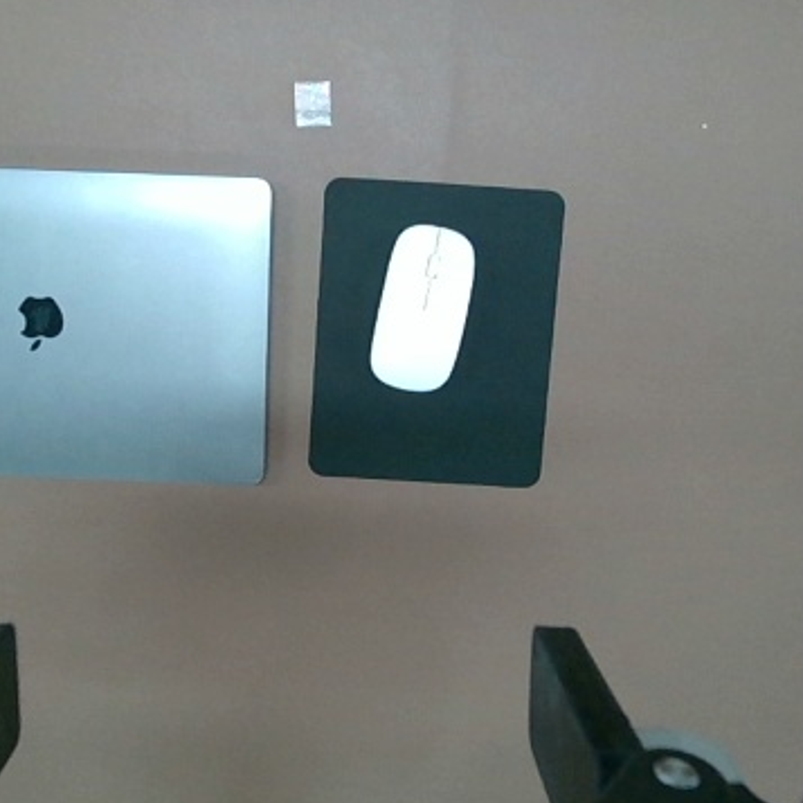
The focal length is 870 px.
Prompt: Which is nearer to bumping into the top border of the picture: the grey laptop at [32, 320] or the small pale scrap at [311, 95]?
A. the small pale scrap B. the grey laptop
Response: A

Prompt: Sweeping across the picture rightward, which of the grey laptop at [32, 320] or the mouse at [426, 295] gets touched first?
A. the grey laptop B. the mouse
Response: A

Prompt: If held right in front of the wrist camera, which would block less of the view, the mouse at [426, 295] or the grey laptop at [32, 320]?
A. the mouse B. the grey laptop
Response: A

Prompt: When the mouse at [426, 295] is pulled away from the grey laptop at [32, 320], which side of the mouse at [426, 295] goes last, left or right?
A. left B. right
Response: A

Prompt: If you read the image row by row starting at the top edge, which of the mouse at [426, 295] or the small pale scrap at [311, 95] comes up first?
A. the mouse B. the small pale scrap
Response: B

Prompt: With a single light equally far from each, which of the grey laptop at [32, 320] or the mouse at [426, 295] would shade a tinier patch of the surface behind it?
A. the mouse B. the grey laptop
Response: A

